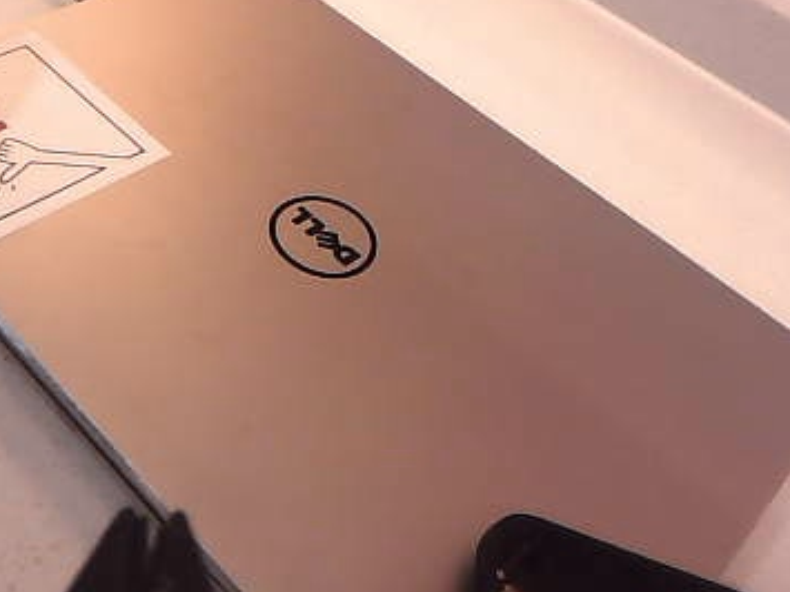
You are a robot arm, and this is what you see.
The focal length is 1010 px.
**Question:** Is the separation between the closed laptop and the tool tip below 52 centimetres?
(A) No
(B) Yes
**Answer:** B

